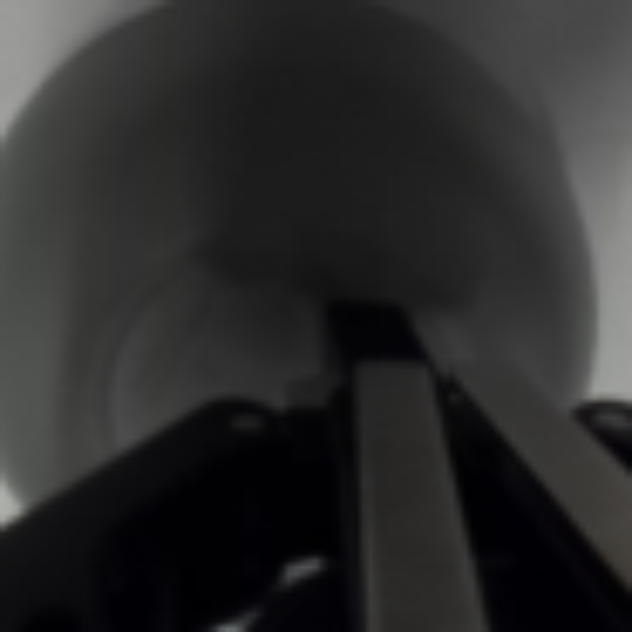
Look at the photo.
- Would you say the point at (506, 105) or the point at (594, 370) is farther from the camera?
= point at (594, 370)
- What's the z-distance of the point at (594, 248) from the camera? Report lengths in cm.
= 24.1
- how far is it the point at (533, 37) to the point at (506, 105)
Report lengths in cm.
= 2.0
- I want to know how far the point at (594, 248) is from the point at (594, 370). Report lengths in cm.
= 3.7
- In terms of distance to the camera, which is greater: the point at (383, 336) or the point at (16, 227)?
= point at (16, 227)
- What's the extra depth of the point at (533, 37) beyond the point at (71, 125)? Report lengths in cm.
= 3.4
- Please estimate how far the point at (71, 125) lies from the point at (383, 336). Report lengths in cm.
= 9.7
